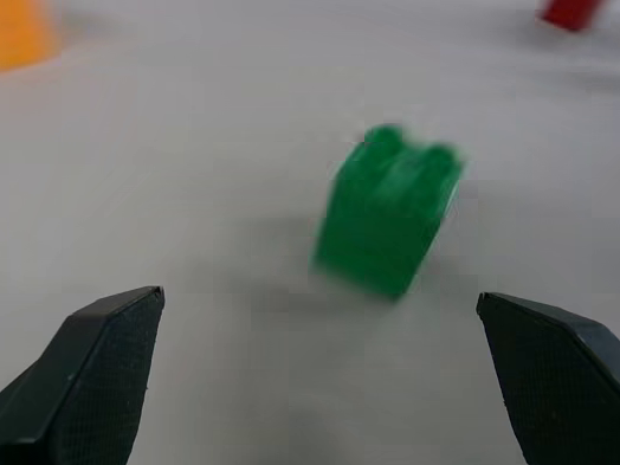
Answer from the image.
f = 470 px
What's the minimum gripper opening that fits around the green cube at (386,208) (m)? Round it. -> 0.03 meters
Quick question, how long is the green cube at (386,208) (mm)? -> 48 millimeters
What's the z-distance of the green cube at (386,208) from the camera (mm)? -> 130 millimeters
